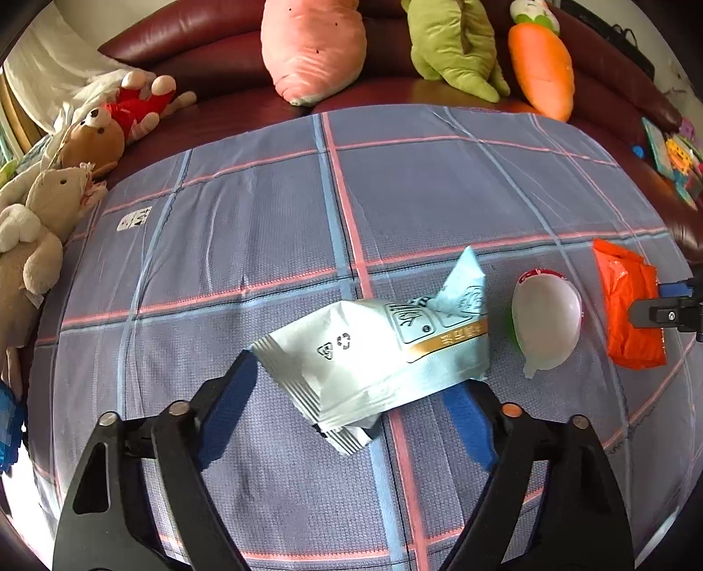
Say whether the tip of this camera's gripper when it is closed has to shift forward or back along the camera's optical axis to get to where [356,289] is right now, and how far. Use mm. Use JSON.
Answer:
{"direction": "forward", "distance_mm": 28}

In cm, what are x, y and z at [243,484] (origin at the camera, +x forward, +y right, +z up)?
(10.4, -5.2, -10.2)

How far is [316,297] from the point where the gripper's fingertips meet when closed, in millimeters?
42

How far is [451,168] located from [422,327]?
0.191 meters

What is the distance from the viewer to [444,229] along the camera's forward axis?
17.9 cm

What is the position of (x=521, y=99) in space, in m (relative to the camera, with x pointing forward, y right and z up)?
(0.519, 0.521, 0.548)

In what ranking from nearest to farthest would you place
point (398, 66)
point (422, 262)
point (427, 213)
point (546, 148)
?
point (422, 262), point (427, 213), point (546, 148), point (398, 66)

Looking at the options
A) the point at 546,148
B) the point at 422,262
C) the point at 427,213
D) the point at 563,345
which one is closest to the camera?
the point at 563,345

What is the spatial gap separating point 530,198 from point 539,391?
17.2cm

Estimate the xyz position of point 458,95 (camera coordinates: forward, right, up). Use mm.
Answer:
(447, 251, 417)

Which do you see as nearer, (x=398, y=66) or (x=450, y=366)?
(x=450, y=366)

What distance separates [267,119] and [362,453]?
544 mm

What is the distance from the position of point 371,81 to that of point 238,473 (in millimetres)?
725

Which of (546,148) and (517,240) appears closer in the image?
(517,240)

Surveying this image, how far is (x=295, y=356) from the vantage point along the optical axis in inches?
4.24

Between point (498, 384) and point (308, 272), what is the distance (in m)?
0.130

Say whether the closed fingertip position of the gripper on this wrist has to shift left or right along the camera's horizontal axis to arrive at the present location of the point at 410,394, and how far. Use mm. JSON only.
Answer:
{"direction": "right", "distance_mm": 24}

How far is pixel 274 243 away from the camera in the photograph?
18.3cm

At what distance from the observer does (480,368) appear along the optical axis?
0.083 metres

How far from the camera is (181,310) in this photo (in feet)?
0.522

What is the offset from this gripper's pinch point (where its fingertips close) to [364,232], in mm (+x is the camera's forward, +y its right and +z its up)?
(51, 14, 71)

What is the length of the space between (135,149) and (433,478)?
0.701m

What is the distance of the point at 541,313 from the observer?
0.121 metres

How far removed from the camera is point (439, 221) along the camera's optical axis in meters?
0.184

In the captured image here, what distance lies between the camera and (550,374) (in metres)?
0.120

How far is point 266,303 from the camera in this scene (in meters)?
0.158

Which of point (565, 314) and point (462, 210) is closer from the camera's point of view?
point (565, 314)
